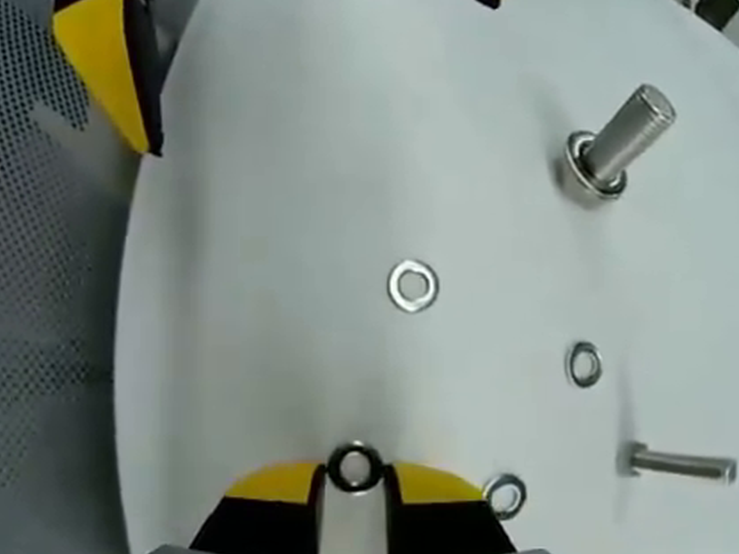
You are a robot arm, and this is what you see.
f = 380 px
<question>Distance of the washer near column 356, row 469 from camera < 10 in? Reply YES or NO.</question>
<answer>YES</answer>
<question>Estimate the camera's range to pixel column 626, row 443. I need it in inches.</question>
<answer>5.0 in</answer>
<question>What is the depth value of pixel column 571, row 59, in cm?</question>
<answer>19.6 cm</answer>
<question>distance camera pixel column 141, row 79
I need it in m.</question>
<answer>0.067 m</answer>
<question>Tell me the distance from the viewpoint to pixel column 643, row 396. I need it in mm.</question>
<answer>134 mm</answer>
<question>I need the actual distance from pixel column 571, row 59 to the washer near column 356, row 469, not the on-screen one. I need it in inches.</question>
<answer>10.5 in</answer>
